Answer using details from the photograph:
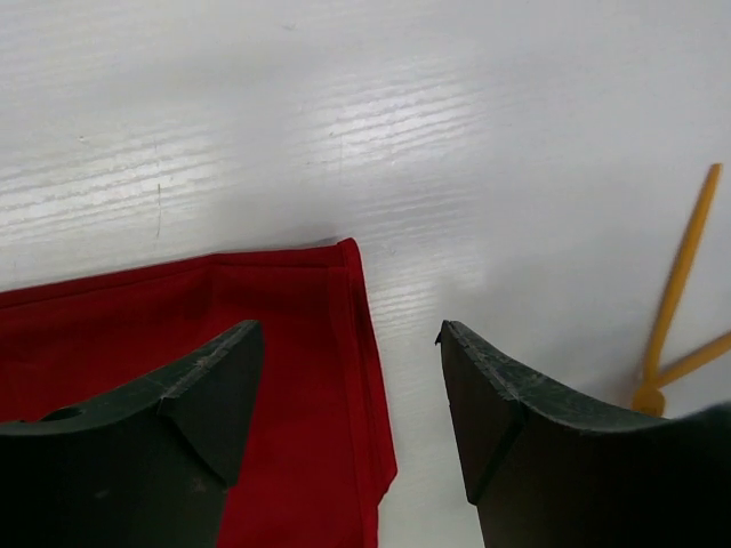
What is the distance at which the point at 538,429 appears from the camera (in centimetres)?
6.4

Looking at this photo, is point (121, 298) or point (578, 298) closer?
point (121, 298)

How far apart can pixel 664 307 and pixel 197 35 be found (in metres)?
0.281

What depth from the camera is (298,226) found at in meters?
0.207

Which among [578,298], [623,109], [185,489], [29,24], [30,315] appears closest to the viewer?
[185,489]

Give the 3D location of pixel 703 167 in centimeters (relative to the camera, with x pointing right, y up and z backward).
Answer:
(18.4, 6.2, -24.3)

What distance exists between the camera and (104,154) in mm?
182

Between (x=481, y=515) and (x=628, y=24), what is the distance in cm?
23.4

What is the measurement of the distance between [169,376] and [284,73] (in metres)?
0.143

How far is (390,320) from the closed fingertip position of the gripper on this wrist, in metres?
0.081

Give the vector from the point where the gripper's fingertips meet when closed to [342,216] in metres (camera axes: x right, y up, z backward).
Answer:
(-0.007, 0.046, -0.060)

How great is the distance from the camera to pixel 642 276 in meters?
0.254

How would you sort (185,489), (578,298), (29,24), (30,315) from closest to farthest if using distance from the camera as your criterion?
1. (185,489)
2. (29,24)
3. (30,315)
4. (578,298)

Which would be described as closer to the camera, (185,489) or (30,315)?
(185,489)

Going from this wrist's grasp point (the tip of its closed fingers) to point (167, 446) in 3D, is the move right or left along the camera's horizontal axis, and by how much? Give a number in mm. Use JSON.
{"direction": "left", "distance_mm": 29}

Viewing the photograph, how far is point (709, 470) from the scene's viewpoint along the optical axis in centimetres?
3.6

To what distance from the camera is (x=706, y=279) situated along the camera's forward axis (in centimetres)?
26.3

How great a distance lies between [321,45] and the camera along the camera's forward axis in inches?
7.42

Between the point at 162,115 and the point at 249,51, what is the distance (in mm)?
45

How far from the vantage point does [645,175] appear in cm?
23.7

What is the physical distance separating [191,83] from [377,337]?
142mm

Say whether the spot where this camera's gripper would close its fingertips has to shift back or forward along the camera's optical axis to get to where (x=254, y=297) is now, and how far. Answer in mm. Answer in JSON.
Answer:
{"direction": "forward", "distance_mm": 55}

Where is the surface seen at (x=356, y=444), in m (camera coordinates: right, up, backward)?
(-0.006, -0.087, -0.236)

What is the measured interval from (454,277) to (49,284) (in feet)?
0.608

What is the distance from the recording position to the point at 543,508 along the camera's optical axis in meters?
0.065

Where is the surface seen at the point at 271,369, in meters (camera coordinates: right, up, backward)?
(-0.047, -0.043, -0.216)
